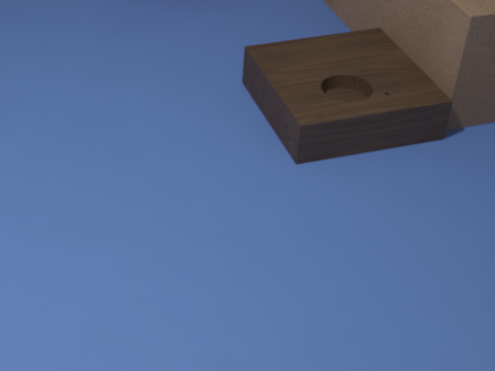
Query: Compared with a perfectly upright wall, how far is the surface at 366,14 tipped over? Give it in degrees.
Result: Approx. 0 deg
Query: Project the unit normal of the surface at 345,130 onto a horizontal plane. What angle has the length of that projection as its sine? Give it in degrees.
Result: Approx. 90 deg
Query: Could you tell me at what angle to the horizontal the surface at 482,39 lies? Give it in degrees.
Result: Approx. 90 deg
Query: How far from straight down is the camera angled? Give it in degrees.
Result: Approx. 52 deg
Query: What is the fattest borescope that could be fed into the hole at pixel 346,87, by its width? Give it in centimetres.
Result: Approx. 4 cm
